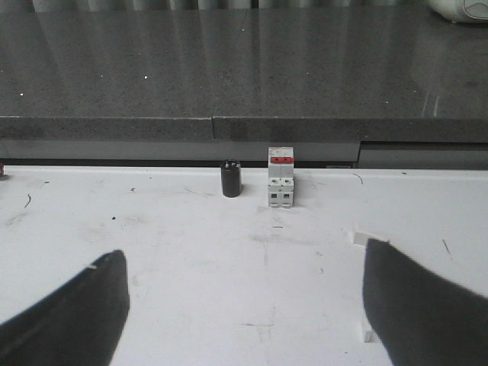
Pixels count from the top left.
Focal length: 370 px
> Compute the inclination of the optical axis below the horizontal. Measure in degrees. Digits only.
39
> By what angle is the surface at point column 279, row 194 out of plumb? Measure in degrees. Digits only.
0
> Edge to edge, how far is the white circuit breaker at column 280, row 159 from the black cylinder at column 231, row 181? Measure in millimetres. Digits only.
43
